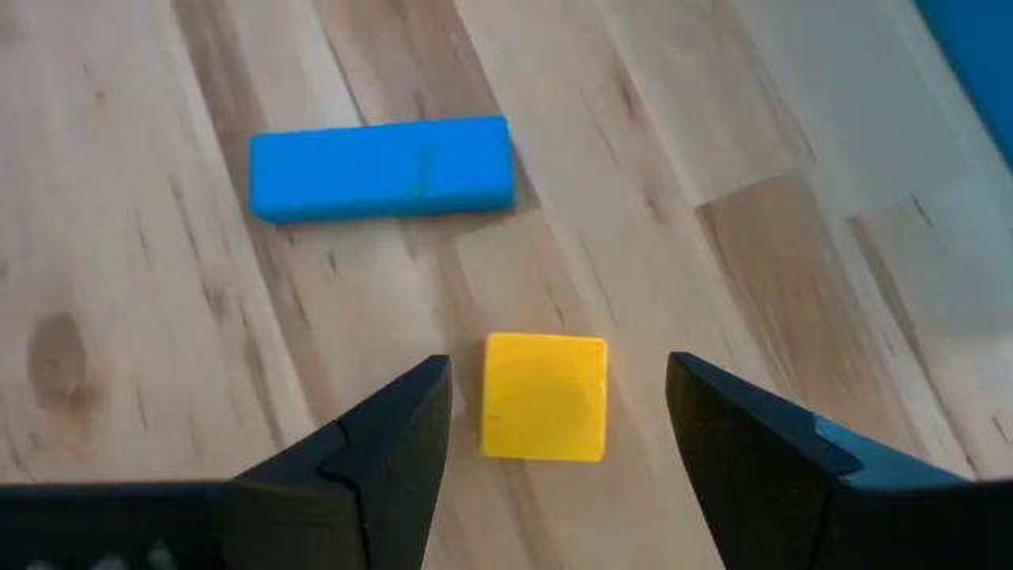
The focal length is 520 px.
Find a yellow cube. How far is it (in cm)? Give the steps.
Pixel: (542, 398)
Opposite edges: (542, 459), (548, 334)
Size in pixels = √((548 - 542)² + (459 - 334)²) = 125 px
Real size ≈ 3.4 cm
Depth = focal length · real size / size in pixels = 520 · 3.4 / 125 = 14.1 cm
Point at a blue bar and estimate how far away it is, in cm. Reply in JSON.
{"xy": [382, 165], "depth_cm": 15.1}
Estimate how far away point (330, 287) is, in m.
0.159
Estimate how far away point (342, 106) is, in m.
0.168
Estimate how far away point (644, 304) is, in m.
0.161
